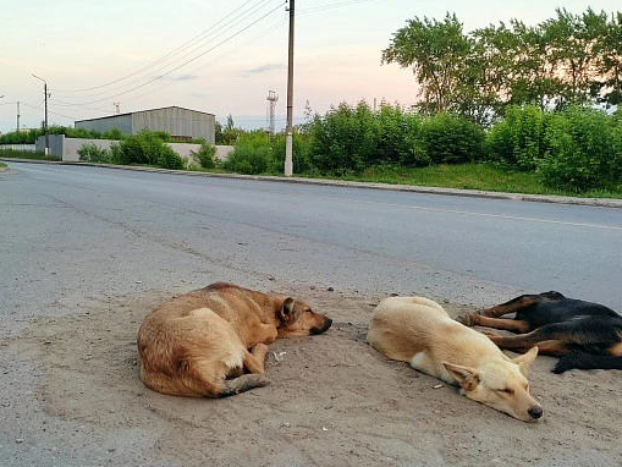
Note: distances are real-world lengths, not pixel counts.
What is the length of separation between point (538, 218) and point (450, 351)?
34.7 feet

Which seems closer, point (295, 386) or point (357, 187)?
point (295, 386)

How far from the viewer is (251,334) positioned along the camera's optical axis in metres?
4.54

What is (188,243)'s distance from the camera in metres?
9.33

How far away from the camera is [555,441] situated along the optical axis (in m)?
3.43

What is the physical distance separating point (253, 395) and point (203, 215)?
373 inches

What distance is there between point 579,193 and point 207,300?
19843mm

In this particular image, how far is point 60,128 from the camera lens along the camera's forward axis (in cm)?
7511

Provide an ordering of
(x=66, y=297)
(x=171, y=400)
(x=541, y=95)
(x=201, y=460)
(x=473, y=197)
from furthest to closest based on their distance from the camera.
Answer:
(x=541, y=95) → (x=473, y=197) → (x=66, y=297) → (x=171, y=400) → (x=201, y=460)

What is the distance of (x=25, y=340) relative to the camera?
4691 mm

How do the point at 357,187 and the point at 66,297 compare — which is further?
the point at 357,187

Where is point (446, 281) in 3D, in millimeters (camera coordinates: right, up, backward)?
(1466, -524, -7160)

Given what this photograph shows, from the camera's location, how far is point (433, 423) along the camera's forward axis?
3544 millimetres

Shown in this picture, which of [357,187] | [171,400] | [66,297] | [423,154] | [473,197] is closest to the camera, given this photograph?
[171,400]

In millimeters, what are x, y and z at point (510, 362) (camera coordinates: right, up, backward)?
(1213, -787, -4046)

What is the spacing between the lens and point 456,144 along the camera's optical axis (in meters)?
30.6

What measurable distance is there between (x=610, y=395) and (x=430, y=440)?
140cm

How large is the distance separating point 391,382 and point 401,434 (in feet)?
2.47

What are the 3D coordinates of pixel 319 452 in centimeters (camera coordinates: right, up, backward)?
(4, -105, -313)

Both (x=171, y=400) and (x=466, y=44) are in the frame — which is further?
(x=466, y=44)

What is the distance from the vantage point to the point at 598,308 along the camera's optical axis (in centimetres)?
497

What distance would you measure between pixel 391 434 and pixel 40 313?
11.2 ft

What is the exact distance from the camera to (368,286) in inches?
269
